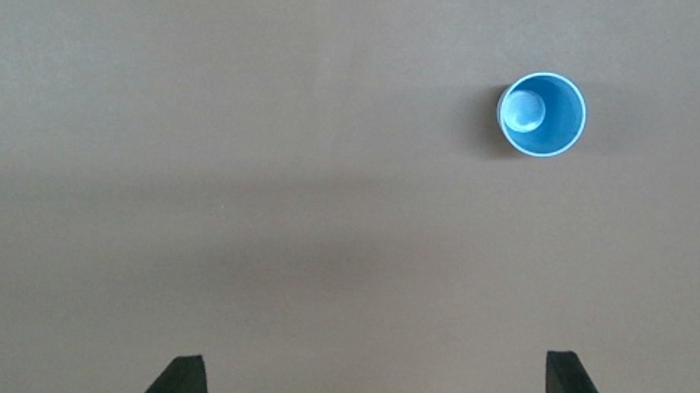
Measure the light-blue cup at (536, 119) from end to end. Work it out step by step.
Physical size ≈ 9.0 cm
Edge pixels: (512, 144), (572, 84)
Apparent size = √((572 − 512)² + (144 − 84)²) = 85 px
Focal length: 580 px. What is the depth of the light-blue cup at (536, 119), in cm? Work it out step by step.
Depth = focal length × physical size / apparent size = 580 × 9.0 / 85 = 61.4 cm
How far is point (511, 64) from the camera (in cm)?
62.9
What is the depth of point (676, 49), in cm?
62.3
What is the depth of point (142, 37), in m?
0.63
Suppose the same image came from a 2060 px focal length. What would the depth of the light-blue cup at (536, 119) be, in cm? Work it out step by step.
Depth = focal length × physical size / apparent size = 2060 × 9.0 / 85 = 218.1 cm
